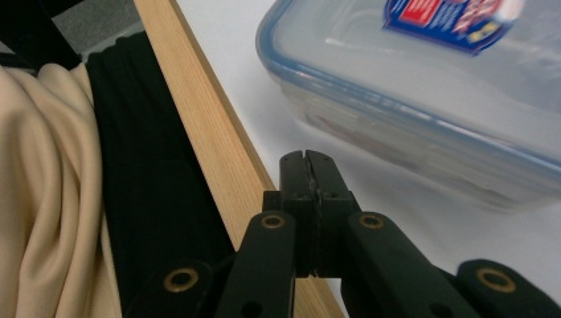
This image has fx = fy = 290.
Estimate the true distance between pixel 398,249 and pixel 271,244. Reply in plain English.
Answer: It's about 2.7 centimeters.
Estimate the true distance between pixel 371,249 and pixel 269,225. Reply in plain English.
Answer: It's about 2.5 centimeters.
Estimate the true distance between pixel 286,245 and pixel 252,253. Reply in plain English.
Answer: It's about 0.8 centimeters.
